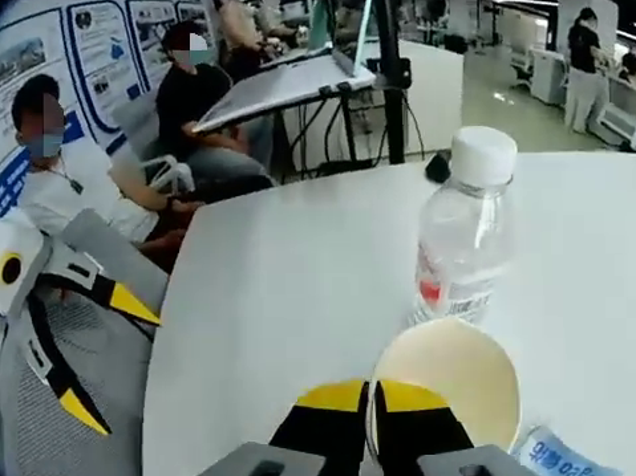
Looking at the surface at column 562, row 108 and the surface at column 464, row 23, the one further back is the surface at column 464, row 23.
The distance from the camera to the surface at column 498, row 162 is 0.10m.
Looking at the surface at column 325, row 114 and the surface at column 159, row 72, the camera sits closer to the surface at column 325, row 114.
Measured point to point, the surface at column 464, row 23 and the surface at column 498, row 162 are 5.32m apart.
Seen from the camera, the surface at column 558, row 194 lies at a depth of 0.31m.
